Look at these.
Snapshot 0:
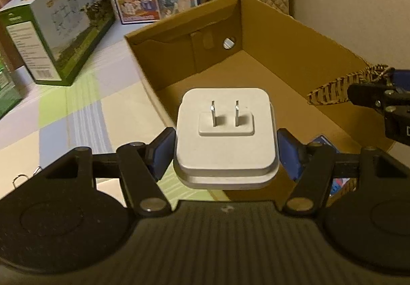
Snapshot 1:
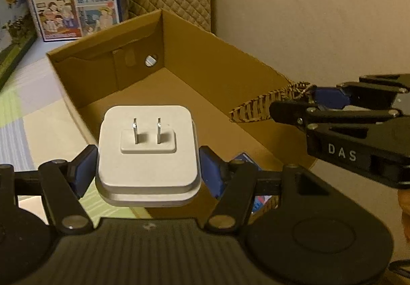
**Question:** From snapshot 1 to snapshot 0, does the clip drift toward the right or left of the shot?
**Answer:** right

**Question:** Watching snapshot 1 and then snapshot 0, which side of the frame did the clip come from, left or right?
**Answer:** left

